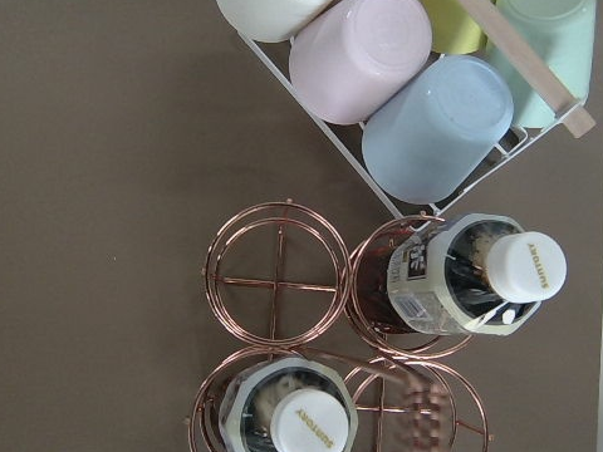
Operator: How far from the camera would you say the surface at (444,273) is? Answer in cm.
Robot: About 30.5 centimeters.
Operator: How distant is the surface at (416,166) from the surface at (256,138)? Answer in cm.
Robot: About 16.3 centimeters.
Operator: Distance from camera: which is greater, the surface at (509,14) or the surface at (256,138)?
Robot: The surface at (256,138).
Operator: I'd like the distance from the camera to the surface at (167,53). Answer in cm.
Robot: About 48.5 centimeters.
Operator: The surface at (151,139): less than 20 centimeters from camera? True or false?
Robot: False.
